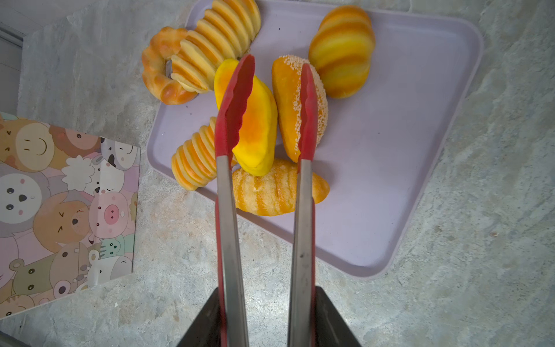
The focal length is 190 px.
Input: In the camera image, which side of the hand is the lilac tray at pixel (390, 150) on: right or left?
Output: Right
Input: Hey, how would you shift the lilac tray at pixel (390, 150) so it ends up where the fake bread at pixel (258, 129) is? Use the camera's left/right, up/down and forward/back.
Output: 14.6 centimetres left; 1.5 centimetres up; 2.5 centimetres back
